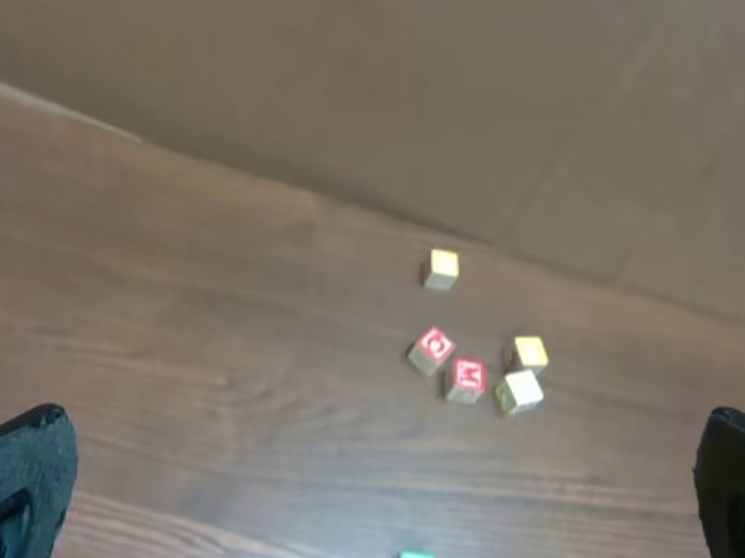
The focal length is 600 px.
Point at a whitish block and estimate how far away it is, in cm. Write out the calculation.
Location: (520, 393)
Edges: (497, 400), (538, 384)
Span in pixels = √((538 - 497)² + (400 - 384)²) = 44 px
Actual span ≈ 4.3 cm
Distance = focal length × actual span / span in pixels = 600 × 4.3 / 44 = 58.6 cm
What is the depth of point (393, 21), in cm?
55.3
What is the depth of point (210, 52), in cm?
62.2
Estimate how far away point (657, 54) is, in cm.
52.6
